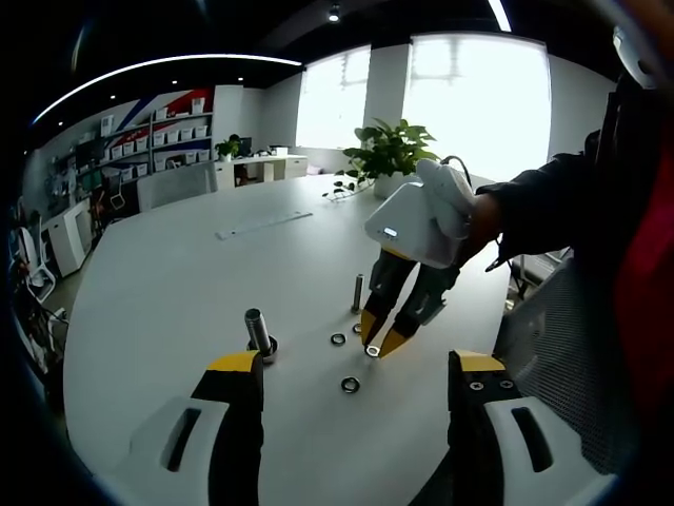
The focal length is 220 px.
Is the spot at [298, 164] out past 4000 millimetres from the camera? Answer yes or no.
no
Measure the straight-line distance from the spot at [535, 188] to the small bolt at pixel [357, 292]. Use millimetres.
264 millimetres
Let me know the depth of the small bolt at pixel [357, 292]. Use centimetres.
29.3 centimetres
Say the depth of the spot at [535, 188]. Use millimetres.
183 millimetres
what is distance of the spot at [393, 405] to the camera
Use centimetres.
18.7 centimetres
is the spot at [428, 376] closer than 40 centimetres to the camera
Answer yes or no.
yes
